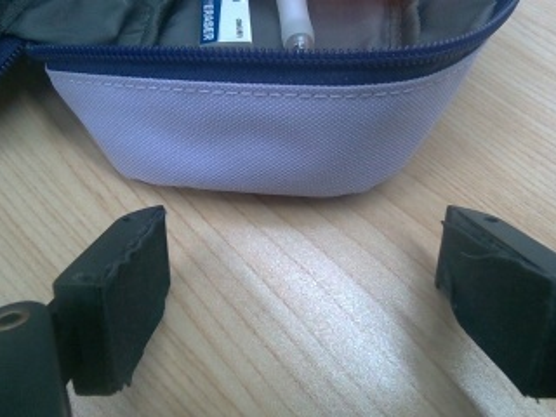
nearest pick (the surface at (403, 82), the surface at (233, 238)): The surface at (403, 82).
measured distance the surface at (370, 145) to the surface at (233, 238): 0.046 m.
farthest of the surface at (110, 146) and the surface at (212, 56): The surface at (110, 146).
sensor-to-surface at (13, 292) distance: 0.101 m.
